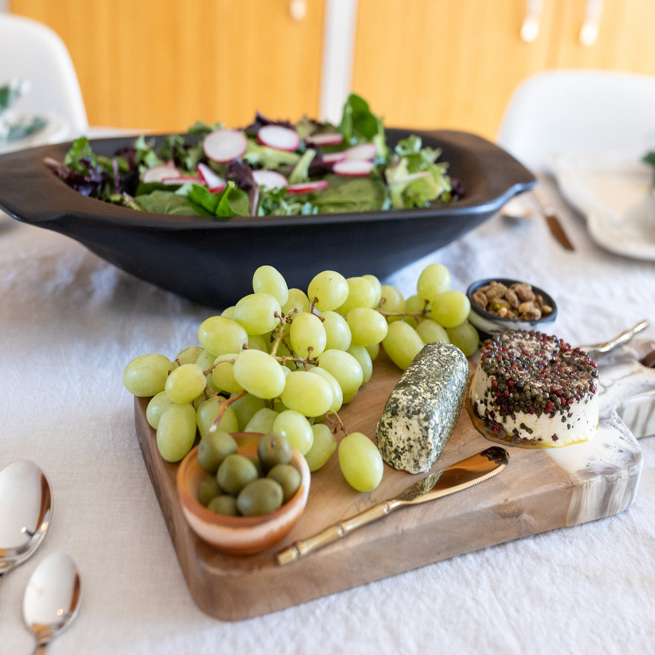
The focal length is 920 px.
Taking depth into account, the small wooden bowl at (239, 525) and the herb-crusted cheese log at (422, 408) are 131 millimeters apart.
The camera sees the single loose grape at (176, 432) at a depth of 510 millimeters.
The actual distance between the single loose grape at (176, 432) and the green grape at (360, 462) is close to 103 millimeters.
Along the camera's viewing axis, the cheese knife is 503 millimeters out.
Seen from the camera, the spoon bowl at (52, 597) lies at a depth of 461 millimeters.
